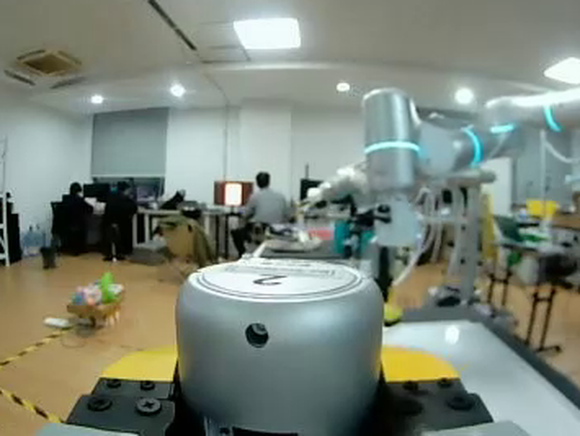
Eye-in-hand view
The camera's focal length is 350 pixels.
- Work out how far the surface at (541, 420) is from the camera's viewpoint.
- approx. 1.0 ft
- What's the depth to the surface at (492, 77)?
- approx. 12.0 ft
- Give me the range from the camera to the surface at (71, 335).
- approx. 6.7 ft
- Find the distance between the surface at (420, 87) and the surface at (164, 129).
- approx. 12.7 ft
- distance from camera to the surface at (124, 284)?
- approx. 11.4 ft
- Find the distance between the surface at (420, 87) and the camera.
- approx. 13.9 ft
